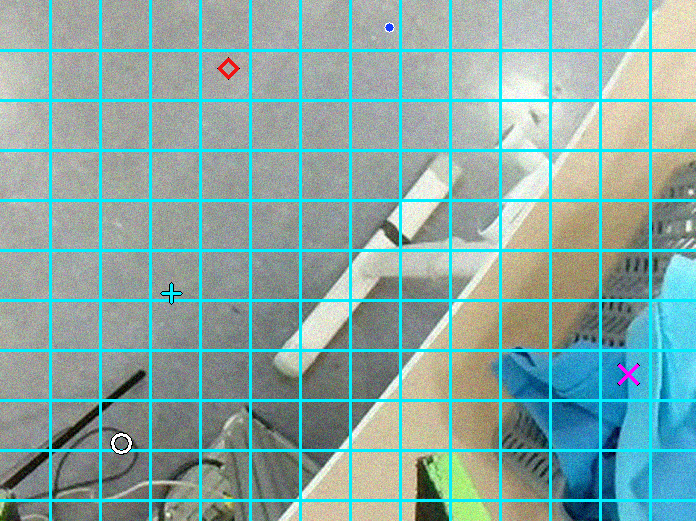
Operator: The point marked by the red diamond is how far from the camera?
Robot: 133 centimetres.
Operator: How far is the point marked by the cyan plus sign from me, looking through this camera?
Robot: 131 centimetres.
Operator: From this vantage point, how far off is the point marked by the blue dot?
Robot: 140 centimetres.
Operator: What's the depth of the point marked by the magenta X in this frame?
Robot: 37 centimetres.
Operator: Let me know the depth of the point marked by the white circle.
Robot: 129 centimetres.
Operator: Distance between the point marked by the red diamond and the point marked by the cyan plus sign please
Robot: 44 centimetres.
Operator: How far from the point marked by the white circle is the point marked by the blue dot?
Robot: 97 centimetres.
